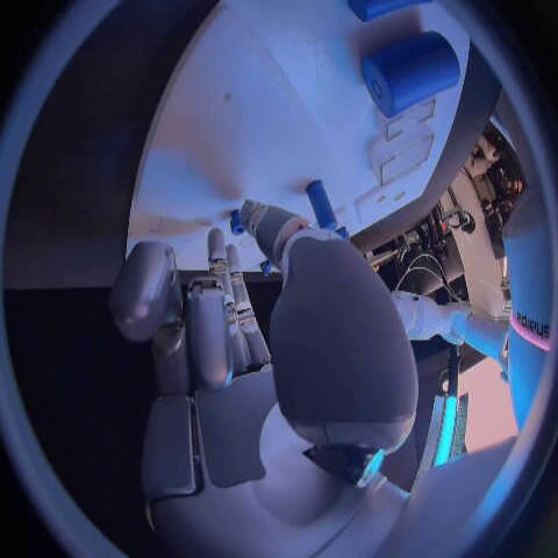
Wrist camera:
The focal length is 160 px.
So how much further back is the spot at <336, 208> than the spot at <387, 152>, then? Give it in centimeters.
Roughly 9.8 centimeters.
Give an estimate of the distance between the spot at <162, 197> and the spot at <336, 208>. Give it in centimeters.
About 20.5 centimeters apart.
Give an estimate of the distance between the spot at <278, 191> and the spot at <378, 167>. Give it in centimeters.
Roughly 10.3 centimeters.
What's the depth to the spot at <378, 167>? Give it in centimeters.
Depth: 11.9 centimeters.
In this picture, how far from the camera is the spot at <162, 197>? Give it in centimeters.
It's 9.4 centimeters away.
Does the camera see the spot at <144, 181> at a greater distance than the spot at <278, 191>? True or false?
False.
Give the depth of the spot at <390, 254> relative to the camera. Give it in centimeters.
The spot at <390, 254> sits about 131.3 centimeters away.
